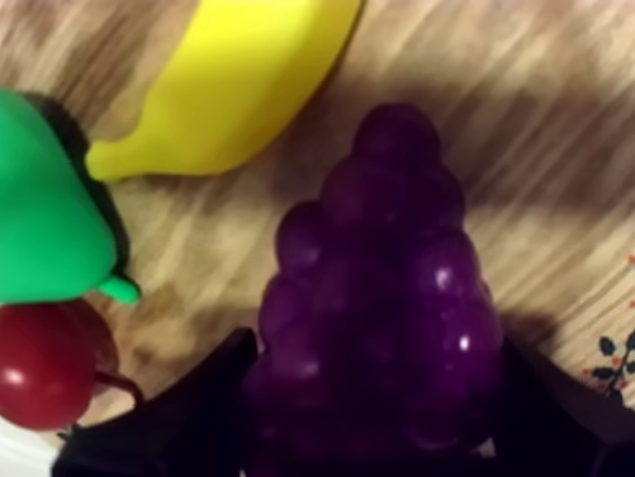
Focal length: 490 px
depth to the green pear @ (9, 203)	0.109 m
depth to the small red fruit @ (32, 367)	0.134 m
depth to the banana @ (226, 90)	0.103 m
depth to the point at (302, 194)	0.139 m
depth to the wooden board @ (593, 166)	0.120 m
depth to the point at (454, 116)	0.124 m
